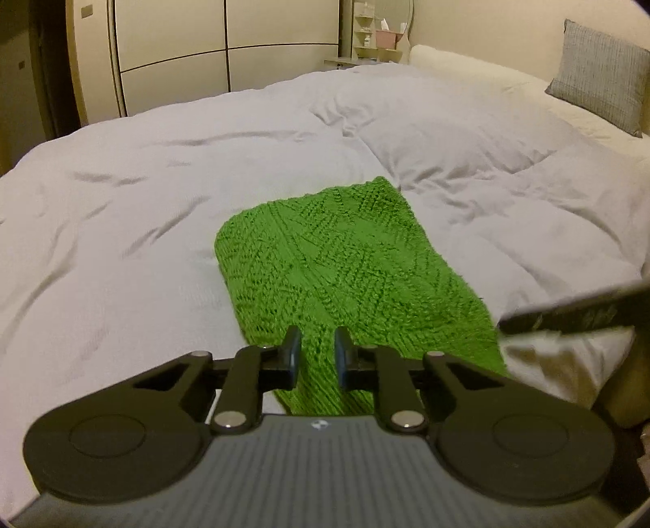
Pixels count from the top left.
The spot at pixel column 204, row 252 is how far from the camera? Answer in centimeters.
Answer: About 34.0 centimeters.
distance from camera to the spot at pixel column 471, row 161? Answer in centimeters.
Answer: It's roughly 51.0 centimeters from the lens.
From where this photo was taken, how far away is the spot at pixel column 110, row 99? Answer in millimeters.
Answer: About 1410 millimeters.
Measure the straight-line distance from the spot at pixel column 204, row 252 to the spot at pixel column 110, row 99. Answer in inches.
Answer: About 76.3 inches, straight-line.
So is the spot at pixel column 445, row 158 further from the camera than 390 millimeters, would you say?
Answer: Yes.
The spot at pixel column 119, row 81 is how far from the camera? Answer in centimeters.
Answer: 137.3 centimeters from the camera.
